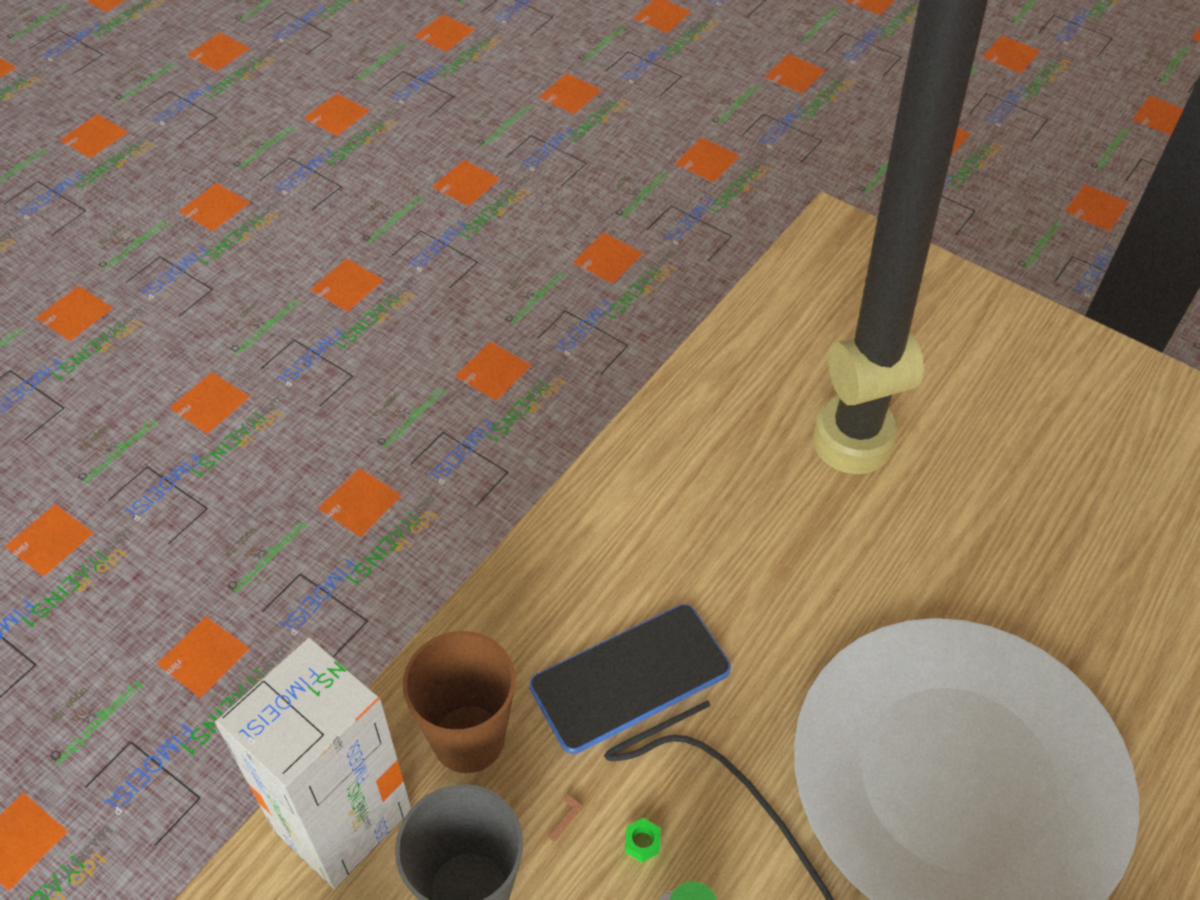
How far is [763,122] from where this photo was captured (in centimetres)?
251.7

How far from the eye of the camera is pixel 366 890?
0.94m

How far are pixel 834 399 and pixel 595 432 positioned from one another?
0.92 metres

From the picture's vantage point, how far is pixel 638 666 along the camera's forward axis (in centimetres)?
103.7

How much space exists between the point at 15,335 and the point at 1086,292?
1.85 m

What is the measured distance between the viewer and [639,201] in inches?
93.63

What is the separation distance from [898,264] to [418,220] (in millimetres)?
1496

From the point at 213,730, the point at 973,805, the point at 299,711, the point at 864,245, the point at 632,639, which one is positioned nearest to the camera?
the point at 299,711

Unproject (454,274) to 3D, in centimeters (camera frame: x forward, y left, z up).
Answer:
(226.0, 25.8, 31.1)

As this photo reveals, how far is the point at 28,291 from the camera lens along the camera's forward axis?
87.35 inches

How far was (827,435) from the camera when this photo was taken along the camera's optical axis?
3.762ft

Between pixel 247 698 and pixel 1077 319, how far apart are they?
89.5 centimetres

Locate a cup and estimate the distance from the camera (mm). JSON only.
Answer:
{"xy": [461, 698], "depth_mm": 1008}

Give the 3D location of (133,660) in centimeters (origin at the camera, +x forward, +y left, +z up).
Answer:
(180.5, 66.0, -29.8)

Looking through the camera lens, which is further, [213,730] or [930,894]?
[213,730]

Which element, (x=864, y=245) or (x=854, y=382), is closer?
(x=854, y=382)

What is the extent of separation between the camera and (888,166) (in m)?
0.94

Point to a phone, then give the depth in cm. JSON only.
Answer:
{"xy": [629, 678], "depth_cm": 103.0}

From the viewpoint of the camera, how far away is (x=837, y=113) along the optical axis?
8.325 ft
